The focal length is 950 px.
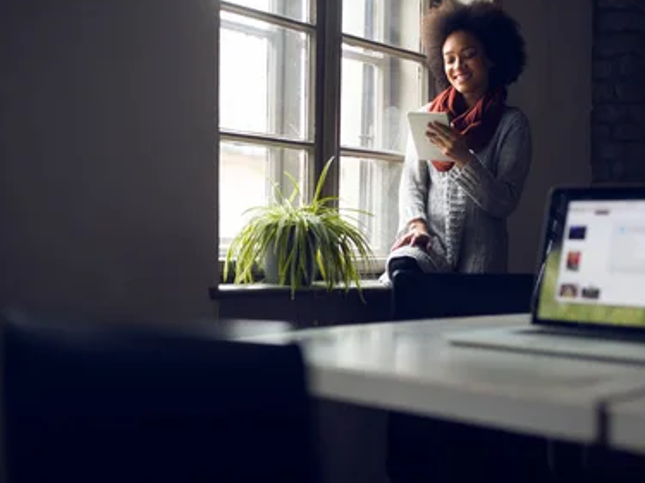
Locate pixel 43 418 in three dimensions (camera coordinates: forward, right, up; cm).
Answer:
(82, -24, -15)

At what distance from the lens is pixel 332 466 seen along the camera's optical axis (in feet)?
10.1

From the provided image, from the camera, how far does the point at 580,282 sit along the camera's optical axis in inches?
60.1

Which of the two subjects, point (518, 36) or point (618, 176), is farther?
point (618, 176)

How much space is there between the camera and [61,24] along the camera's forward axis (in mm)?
2315

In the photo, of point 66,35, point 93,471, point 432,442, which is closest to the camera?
point 93,471

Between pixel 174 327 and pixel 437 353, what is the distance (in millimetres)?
680

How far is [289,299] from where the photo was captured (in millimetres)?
2883

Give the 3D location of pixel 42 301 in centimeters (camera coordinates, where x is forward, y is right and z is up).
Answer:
(227, -66, -14)

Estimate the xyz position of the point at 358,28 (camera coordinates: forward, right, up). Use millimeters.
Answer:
(3511, 134, 786)

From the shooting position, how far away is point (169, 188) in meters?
2.56

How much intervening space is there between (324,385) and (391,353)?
0.18 m

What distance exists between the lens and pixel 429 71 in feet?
12.4

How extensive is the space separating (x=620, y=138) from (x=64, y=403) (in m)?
3.87

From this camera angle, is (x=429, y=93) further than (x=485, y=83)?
Yes

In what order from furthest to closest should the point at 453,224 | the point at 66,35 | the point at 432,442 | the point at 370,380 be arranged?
the point at 453,224 → the point at 66,35 → the point at 432,442 → the point at 370,380

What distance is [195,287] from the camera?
2.63m

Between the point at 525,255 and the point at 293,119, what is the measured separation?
1282mm

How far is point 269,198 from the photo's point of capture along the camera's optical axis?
3.14 metres

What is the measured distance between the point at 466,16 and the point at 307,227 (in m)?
0.94

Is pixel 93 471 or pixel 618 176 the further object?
pixel 618 176

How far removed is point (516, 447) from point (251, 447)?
63.9 inches

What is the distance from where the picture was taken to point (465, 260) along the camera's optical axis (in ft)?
9.98
